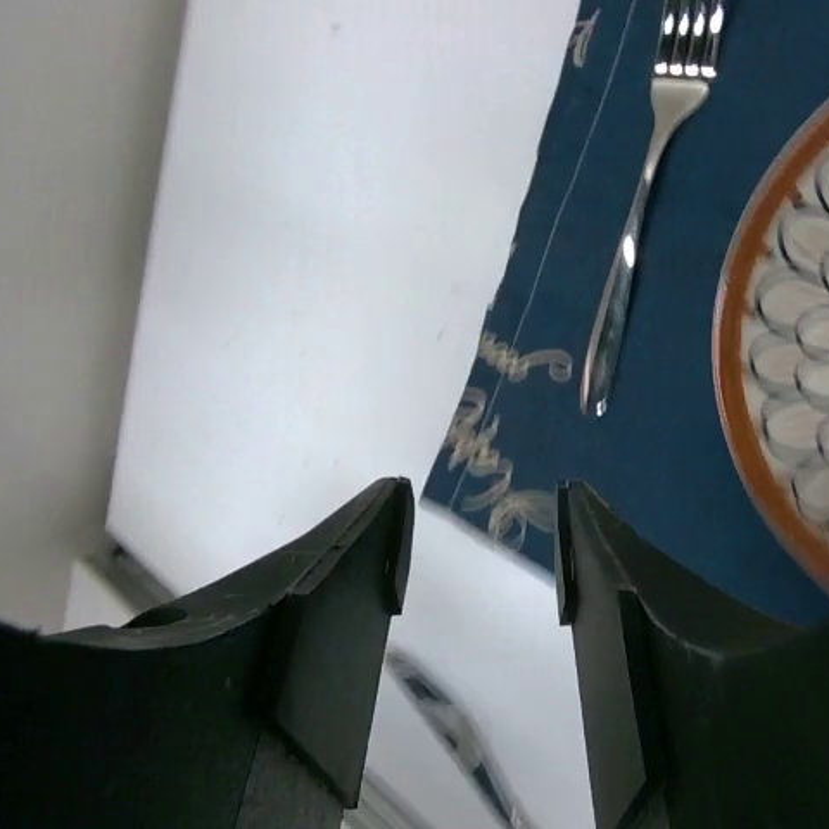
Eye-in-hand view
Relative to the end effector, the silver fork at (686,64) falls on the right.
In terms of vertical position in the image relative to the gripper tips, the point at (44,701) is further down.
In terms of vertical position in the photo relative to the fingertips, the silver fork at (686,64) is further up.
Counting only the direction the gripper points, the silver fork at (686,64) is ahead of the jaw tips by 0.210 m.
